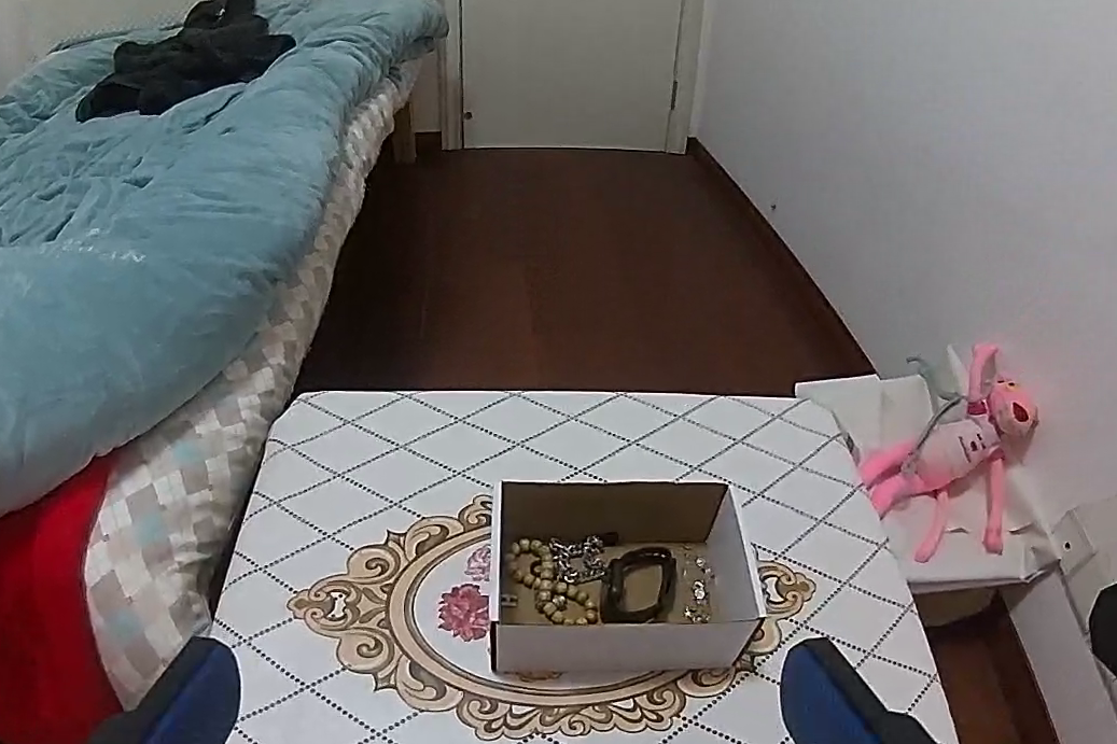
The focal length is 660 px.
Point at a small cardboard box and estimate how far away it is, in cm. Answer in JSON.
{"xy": [641, 513], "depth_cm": 49.7}
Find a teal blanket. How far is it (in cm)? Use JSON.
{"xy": [55, 279], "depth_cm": 49.6}
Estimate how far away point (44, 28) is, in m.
1.527
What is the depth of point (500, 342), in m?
1.435
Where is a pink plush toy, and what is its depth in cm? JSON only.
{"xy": [946, 453], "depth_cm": 85.8}
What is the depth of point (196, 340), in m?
0.567
